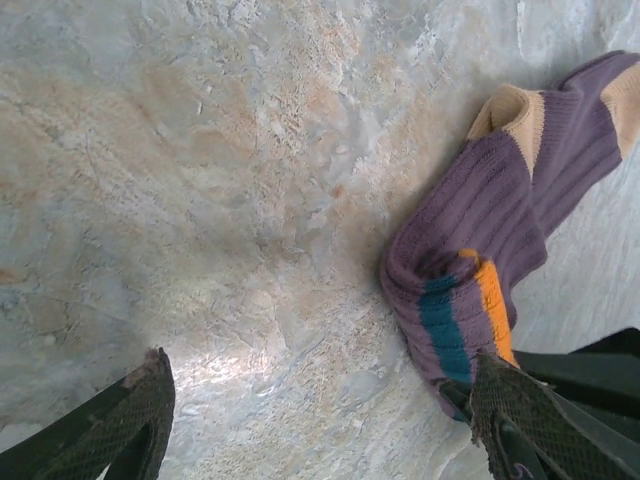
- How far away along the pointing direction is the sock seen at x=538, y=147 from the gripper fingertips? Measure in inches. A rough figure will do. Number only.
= 4
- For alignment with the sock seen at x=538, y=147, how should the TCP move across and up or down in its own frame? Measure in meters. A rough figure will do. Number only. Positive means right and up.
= (0.10, 0.03)
